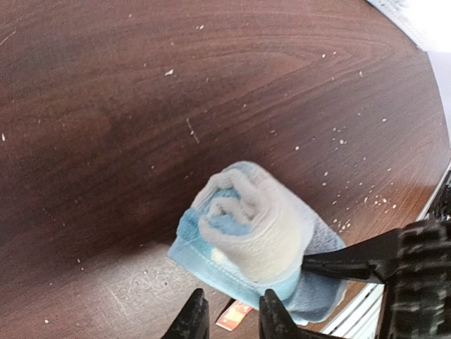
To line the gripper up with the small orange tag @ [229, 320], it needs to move 0.3 centimetres to the left.
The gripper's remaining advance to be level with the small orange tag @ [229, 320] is 4.1 centimetres.
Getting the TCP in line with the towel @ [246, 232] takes 0.6 centimetres to the right and 1.8 centimetres up.
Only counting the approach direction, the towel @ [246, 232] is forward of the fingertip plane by 2.5 centimetres.
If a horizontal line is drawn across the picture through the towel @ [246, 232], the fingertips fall below it.
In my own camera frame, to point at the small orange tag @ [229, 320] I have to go down.
